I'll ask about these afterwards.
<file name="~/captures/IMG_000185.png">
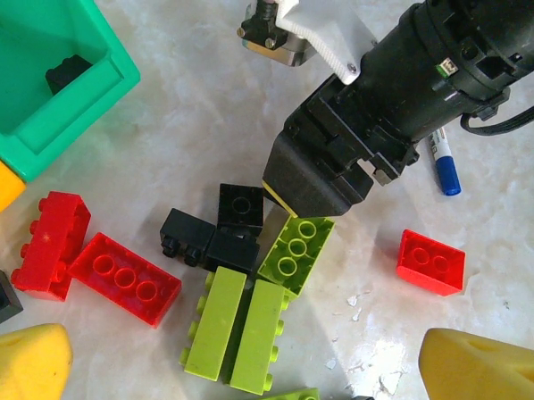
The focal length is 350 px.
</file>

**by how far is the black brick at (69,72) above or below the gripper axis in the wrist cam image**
Up by 5.5 centimetres.

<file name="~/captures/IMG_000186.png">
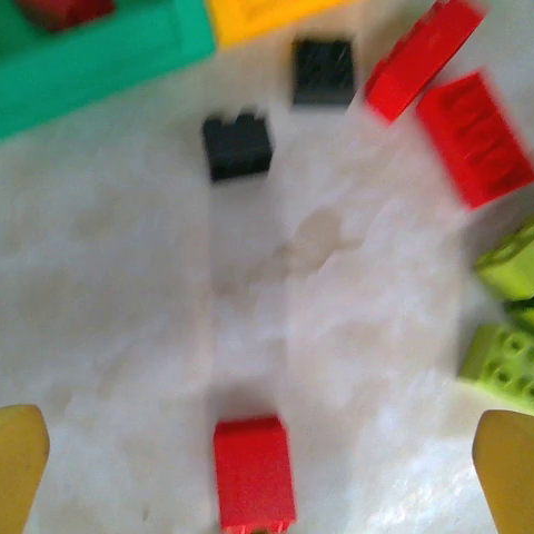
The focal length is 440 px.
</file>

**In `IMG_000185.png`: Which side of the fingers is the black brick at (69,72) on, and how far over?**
Left by 13.3 centimetres.

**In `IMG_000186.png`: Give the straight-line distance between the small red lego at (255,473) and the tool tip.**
9.9 centimetres.

